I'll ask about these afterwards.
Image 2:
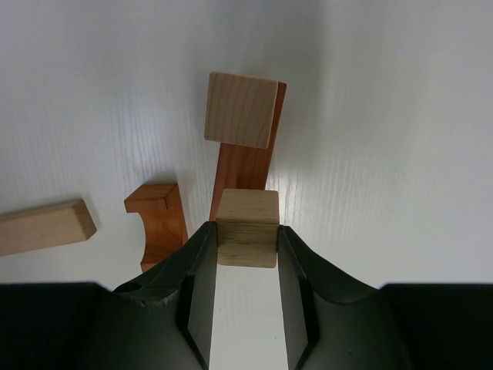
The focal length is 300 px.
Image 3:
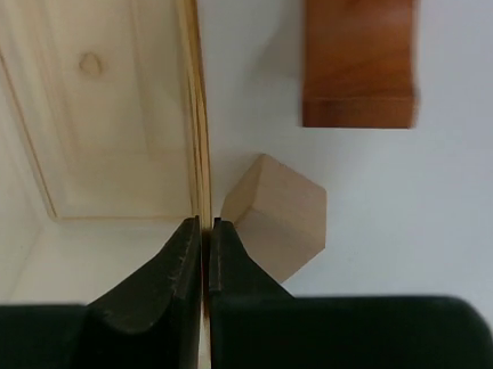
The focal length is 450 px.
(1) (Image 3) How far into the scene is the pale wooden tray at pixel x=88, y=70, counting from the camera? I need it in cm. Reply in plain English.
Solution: From where the picture was taken, the pale wooden tray at pixel x=88, y=70 is about 15.3 centimetres away.
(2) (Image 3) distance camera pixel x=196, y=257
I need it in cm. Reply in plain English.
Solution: Relative to the camera, pixel x=196, y=257 sits at a depth of 11.4 centimetres.
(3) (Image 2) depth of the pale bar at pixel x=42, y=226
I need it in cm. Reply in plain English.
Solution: The depth of the pale bar at pixel x=42, y=226 is 23.1 centimetres.
